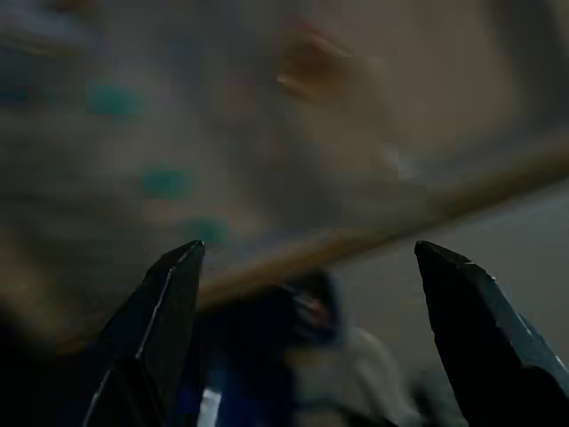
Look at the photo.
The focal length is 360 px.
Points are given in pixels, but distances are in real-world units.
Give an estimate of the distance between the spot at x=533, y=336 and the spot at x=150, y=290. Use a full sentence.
Between the spot at x=533, y=336 and the spot at x=150, y=290, the distance is 0.076 m.

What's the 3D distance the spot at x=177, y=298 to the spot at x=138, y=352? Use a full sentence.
The vector from the spot at x=177, y=298 to the spot at x=138, y=352 has a length of 0.022 m.

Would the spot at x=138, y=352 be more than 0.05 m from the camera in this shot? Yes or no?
yes

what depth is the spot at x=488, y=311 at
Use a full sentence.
The z-distance from the camera to the spot at x=488, y=311 is 0.072 m.

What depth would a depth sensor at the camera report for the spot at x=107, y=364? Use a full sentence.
From the lens, the spot at x=107, y=364 is about 0.060 m away.

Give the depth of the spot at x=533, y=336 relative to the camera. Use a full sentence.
Along the camera's viewing axis, the spot at x=533, y=336 is 0.066 m out.

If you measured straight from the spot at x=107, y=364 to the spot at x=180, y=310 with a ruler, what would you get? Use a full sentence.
Between the spot at x=107, y=364 and the spot at x=180, y=310, the distance is 0.026 m.

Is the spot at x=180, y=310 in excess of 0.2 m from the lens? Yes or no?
no

